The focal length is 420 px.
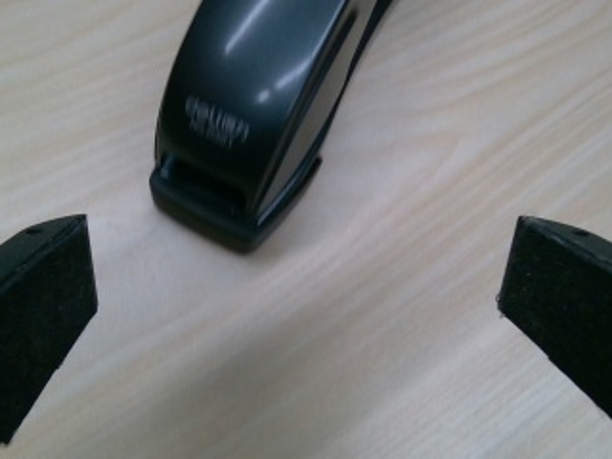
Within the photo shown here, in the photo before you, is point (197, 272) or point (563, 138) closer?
point (197, 272)

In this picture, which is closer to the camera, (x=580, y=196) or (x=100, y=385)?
(x=100, y=385)

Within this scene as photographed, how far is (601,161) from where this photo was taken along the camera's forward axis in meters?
0.189

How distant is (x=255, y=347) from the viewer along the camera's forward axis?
14.2 centimetres

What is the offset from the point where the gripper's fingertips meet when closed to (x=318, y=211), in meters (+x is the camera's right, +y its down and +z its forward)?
(0.005, -0.009, 0.052)

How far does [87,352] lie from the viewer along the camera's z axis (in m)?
0.134

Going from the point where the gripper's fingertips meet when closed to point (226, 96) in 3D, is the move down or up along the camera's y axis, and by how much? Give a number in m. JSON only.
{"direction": "up", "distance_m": 0.041}

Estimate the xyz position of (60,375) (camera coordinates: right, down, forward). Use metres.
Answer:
(-0.082, 0.049, 0.130)

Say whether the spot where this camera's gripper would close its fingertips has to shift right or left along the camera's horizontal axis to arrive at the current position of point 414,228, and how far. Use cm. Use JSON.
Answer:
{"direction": "right", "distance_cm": 4.2}

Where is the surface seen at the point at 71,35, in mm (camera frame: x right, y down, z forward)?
(-108, -89, 181)

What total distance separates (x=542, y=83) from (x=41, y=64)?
22.8 cm

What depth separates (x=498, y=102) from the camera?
19.4 cm

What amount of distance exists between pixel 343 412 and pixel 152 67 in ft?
0.527

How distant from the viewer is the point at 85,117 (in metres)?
0.166

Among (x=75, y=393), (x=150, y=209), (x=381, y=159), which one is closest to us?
(x=75, y=393)

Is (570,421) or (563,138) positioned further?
(563,138)

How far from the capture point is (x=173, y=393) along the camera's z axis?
0.438 feet

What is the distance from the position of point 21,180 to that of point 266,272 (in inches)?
4.05

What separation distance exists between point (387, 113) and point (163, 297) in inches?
4.76

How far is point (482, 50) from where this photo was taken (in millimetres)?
205

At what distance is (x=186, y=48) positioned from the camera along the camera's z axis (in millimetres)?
121

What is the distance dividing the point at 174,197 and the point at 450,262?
0.345 feet

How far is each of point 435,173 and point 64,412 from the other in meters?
0.163

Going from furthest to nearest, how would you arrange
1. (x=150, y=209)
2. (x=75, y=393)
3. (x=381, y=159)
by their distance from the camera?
(x=381, y=159)
(x=150, y=209)
(x=75, y=393)

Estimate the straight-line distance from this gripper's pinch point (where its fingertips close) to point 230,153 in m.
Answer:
0.037

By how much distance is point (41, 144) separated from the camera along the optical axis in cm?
16.0

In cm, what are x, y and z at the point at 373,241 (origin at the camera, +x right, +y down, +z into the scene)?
(2.6, 0.5, 16.2)
